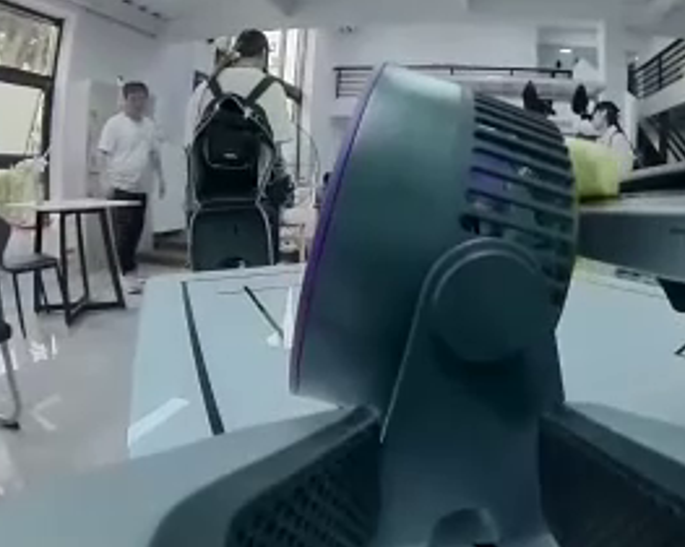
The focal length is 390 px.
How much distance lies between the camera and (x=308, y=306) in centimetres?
11.6

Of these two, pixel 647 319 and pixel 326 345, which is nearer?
pixel 326 345

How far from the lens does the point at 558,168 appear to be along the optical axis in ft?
0.368

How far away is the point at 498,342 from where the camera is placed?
111 millimetres

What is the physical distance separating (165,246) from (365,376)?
5048 millimetres

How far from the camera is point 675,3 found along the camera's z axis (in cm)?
216.5

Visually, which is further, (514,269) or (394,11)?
(394,11)

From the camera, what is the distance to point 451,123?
112mm

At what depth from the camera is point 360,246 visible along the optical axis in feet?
0.355

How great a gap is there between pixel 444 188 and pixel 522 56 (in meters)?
5.479

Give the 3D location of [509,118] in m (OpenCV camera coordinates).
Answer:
(0.056, -0.054, 0.120)

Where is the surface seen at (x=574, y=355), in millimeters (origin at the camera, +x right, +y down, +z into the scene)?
(187, 75, 287)

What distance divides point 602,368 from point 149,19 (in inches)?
212.65

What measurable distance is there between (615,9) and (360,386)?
4.457 meters

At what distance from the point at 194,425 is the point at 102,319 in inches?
117.80

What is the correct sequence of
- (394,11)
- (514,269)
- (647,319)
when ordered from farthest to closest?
(394,11) > (647,319) > (514,269)

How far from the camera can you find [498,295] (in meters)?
0.105

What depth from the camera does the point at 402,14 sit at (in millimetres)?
3462

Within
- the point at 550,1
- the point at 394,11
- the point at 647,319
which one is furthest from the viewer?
the point at 394,11

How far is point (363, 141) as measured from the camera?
106mm

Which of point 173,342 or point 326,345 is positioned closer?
point 326,345

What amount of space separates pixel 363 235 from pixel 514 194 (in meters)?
0.048

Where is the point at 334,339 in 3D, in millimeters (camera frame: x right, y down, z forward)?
(-3, 19, 117)
